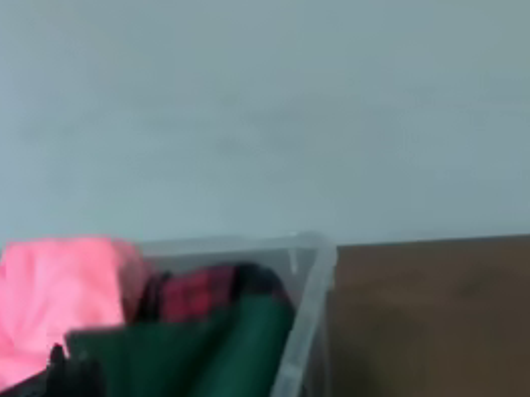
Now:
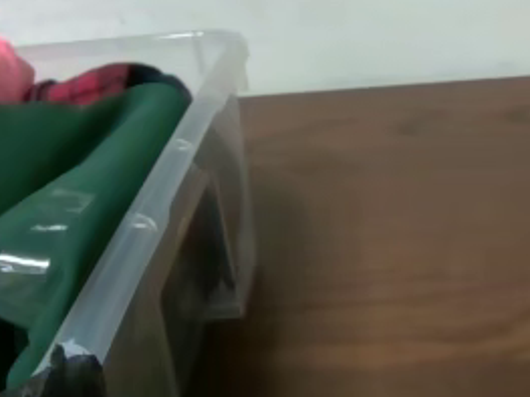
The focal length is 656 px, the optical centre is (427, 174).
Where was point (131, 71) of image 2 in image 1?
[237, 273]
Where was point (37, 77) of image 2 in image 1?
[155, 270]
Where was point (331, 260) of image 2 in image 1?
out of view
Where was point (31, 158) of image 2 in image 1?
[165, 378]
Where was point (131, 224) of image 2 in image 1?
out of view
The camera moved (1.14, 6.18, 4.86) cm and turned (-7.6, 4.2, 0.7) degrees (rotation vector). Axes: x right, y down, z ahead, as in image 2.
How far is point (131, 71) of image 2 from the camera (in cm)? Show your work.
Same point in image 1: (237, 273)
Lens distortion: small
Without the rotation = (237, 273) rotated by (7.6, -4.2, -0.7) degrees = (187, 189)
Disparity in y = 189 - 71 = 118 px
Pixels from centre = 189 - 174 = 15 px
Depth = (focal length * move down - pixels from centre * move ahead) / disparity = (656 * 6.18 - 15 * 4.86) / 118 = (4054.08 - 72.9) / 118 = 3981.18 / 118 = 33.7 cm
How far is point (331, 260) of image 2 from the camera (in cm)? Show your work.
Same point in image 1: out of view, so can't triangulate
Depth ~ 40.2 cm
